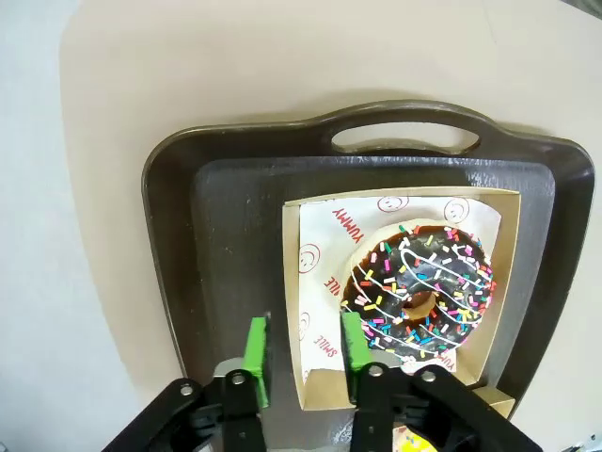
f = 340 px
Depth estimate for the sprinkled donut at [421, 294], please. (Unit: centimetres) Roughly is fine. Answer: 18 centimetres
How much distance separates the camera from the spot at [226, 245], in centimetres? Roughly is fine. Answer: 21 centimetres
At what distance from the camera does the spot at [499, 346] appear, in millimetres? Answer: 241 millimetres
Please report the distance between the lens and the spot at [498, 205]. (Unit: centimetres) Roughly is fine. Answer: 18 centimetres
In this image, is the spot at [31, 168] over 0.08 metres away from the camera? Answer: Yes
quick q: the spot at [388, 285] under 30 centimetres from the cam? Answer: Yes
